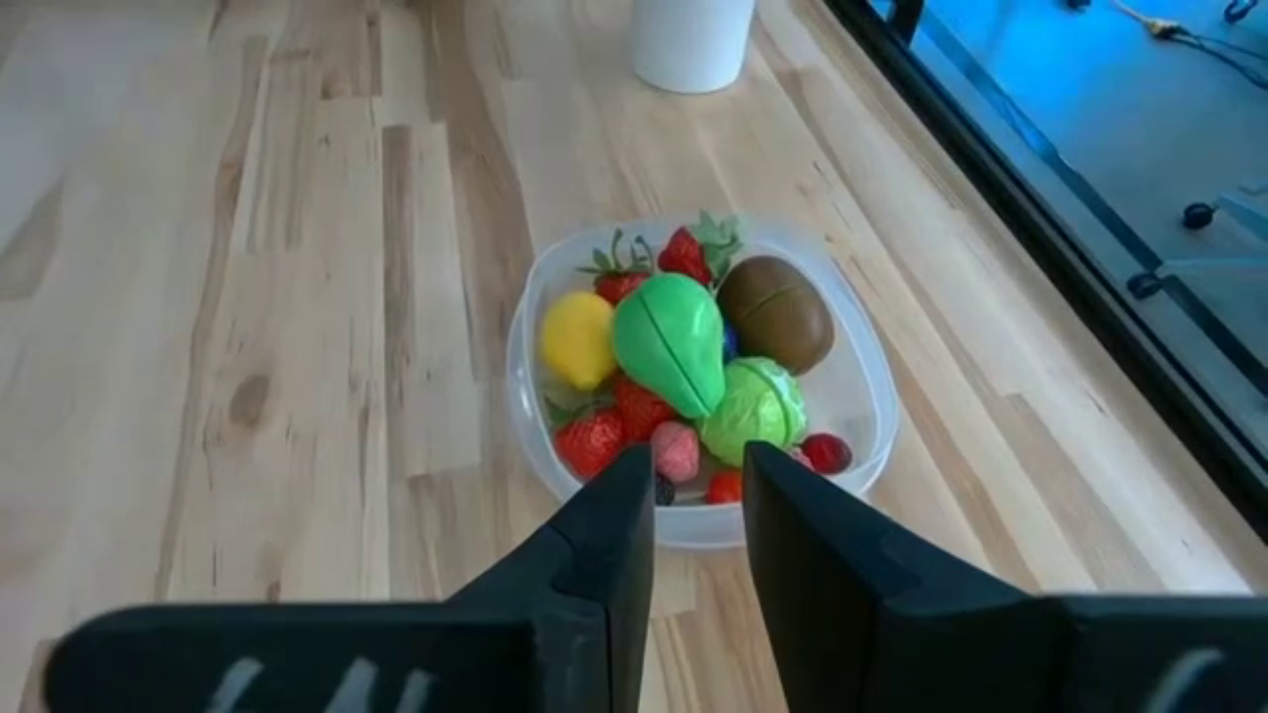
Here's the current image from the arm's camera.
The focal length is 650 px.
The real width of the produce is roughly 0.057 meters.
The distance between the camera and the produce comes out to 0.279 meters.
